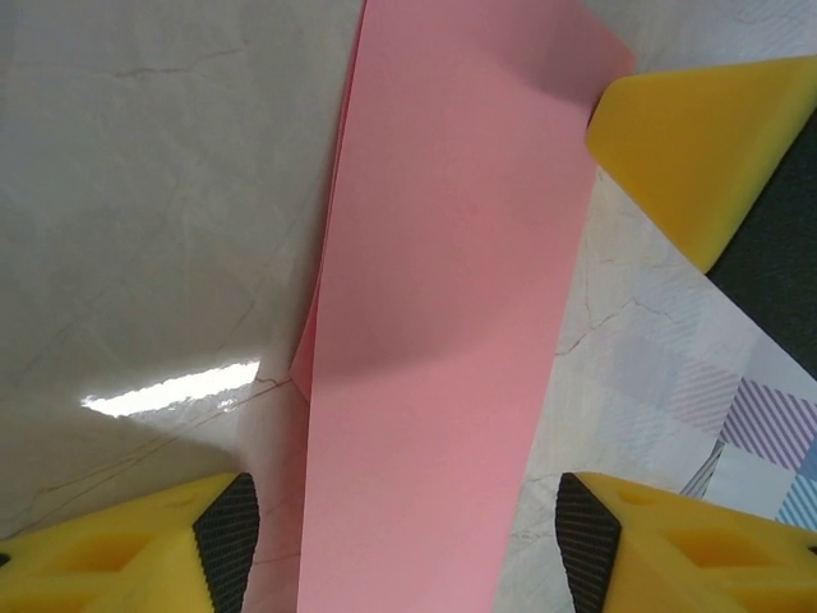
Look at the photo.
Tell me how to nudge the arm so it's aiming right at the pink paper at x=466, y=171. Answer in millimeters. Reply in plain English.

I'd say 13 mm right and 51 mm up.

Project the fingertip-to-pink paper at x=466, y=171 vector onto the approach axis: how long is it in millimeters? Reply in plain English.

Estimated 43 mm.

